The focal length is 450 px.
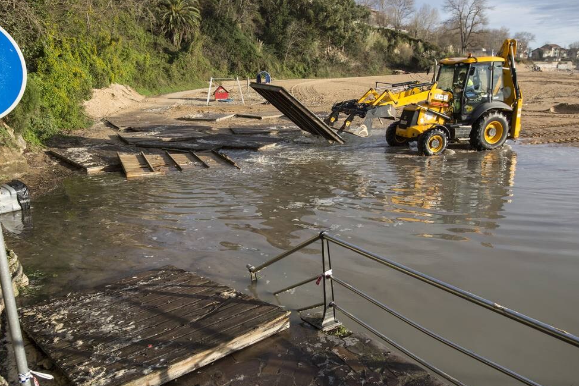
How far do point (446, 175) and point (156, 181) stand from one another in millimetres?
8161

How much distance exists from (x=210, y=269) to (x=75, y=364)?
118 inches

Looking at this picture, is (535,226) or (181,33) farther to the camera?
(181,33)

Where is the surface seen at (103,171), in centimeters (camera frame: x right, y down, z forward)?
(-573, -65, 1384)

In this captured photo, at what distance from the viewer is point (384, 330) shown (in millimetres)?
5301

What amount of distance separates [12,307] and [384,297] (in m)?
4.40

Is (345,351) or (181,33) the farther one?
(181,33)

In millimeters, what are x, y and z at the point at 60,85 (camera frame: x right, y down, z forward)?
(-9417, -4401, 18644)

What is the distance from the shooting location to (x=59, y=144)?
54.7 feet

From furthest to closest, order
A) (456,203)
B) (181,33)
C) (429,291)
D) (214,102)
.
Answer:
(181,33) > (214,102) > (456,203) > (429,291)

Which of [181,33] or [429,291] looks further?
[181,33]

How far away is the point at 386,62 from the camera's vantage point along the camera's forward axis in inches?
2671

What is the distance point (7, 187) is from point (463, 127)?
1371 centimetres

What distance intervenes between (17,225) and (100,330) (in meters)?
5.62

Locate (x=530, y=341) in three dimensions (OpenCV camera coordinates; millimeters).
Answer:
(2670, 1643, 4962)

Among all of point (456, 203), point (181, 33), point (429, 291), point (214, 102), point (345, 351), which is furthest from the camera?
point (181, 33)

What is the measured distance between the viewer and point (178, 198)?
10.9 metres

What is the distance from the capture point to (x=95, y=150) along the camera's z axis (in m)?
16.3

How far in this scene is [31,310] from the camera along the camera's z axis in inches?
197

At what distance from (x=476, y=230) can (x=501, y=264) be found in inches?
62.2

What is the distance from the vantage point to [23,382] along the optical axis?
2.96m

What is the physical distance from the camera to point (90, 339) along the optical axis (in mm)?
4392

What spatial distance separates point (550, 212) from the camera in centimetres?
909
